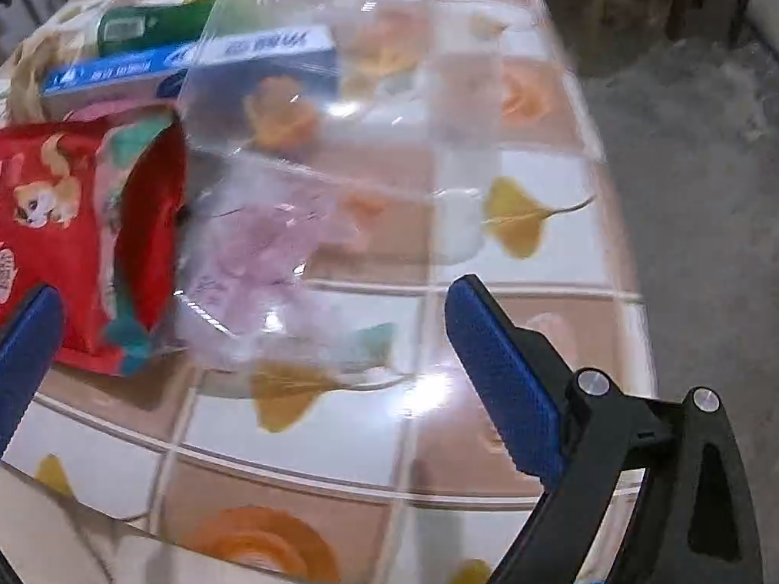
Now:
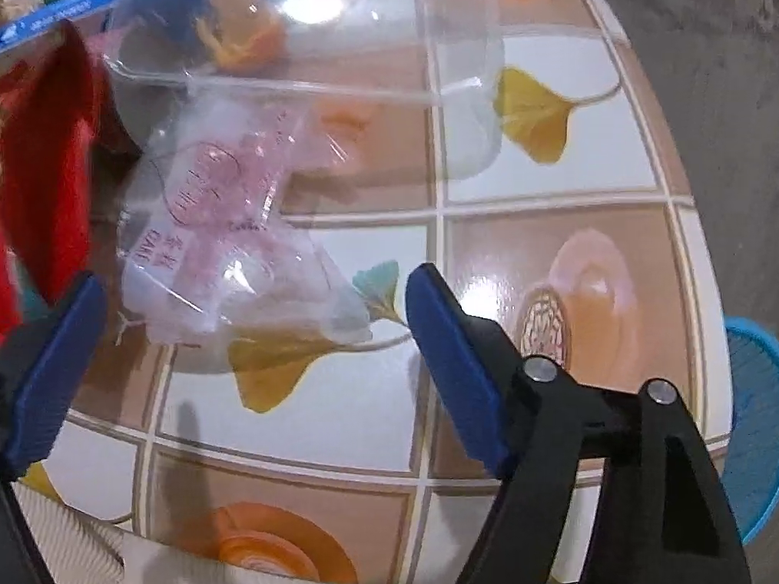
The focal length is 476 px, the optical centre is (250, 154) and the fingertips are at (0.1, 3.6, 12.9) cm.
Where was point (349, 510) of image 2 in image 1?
[339, 516]
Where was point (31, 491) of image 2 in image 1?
[37, 491]
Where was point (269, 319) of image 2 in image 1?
[290, 357]
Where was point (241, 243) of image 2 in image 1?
[274, 294]
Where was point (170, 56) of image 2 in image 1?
[221, 128]
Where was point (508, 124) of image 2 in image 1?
[493, 224]
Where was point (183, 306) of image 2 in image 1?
[226, 339]
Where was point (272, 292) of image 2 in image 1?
[296, 336]
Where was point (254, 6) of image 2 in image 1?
[297, 95]
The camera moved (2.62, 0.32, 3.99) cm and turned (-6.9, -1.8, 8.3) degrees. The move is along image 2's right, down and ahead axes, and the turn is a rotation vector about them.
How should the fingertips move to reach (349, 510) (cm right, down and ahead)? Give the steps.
Same point in image 1: (339, 516)
Lens distortion: too large to triangulate
Depth: about 11.4 cm
Right of the camera: about 3.1 cm
Down from the camera: about 11.0 cm
From the fingertips = (right, down, depth) - fingertips = (3.1, 11.0, 11.4) - (0.1, 3.6, 12.9) = (3.0, 7.4, -1.5) cm
Between the fingers? no
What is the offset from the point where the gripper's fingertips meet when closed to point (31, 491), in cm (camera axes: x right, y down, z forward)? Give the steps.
Same point in image 1: (37, 491)
Lens distortion: too large to triangulate
Depth: about 14.9 cm
Right of the camera: about -9.3 cm
Down from the camera: about 14.4 cm
From the fingertips = (right, down, depth) - fingertips = (-9.3, 14.4, 14.9) - (0.1, 3.6, 12.9) = (-9.4, 10.8, 2.0) cm
Between the fingers? no
